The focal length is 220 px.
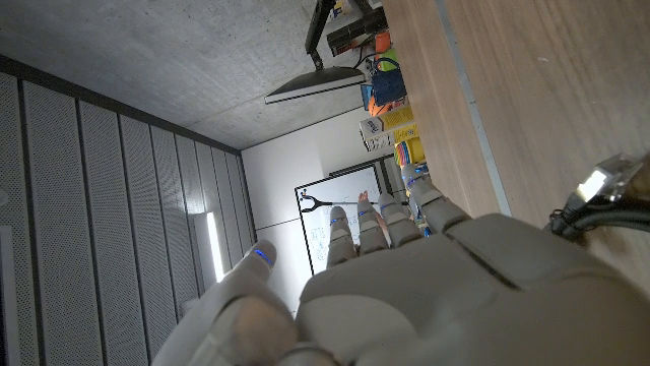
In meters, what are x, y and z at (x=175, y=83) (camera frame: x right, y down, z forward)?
(-0.952, -0.639, 1.420)

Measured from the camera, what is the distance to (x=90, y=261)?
3.656 ft

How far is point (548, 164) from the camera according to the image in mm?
163

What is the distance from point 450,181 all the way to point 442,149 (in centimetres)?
5.0

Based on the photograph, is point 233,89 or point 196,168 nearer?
point 233,89

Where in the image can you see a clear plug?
(602, 183)

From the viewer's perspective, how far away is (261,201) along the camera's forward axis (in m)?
2.540

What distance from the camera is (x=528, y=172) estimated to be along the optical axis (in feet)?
0.607

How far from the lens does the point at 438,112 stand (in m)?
0.353

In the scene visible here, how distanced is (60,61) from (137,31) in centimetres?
42.4

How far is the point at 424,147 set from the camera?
491 millimetres

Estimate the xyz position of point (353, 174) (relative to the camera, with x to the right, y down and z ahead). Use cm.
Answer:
(25.5, -16.8, 206.4)

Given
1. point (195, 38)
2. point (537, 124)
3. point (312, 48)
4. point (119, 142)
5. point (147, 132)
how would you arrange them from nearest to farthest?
point (537, 124) → point (312, 48) → point (195, 38) → point (119, 142) → point (147, 132)

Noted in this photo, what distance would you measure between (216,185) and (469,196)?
2187 mm

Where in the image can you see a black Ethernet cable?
(594, 204)

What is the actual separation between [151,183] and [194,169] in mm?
412

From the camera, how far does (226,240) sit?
208.2 cm

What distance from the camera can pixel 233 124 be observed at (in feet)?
6.749

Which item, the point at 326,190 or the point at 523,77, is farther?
the point at 326,190
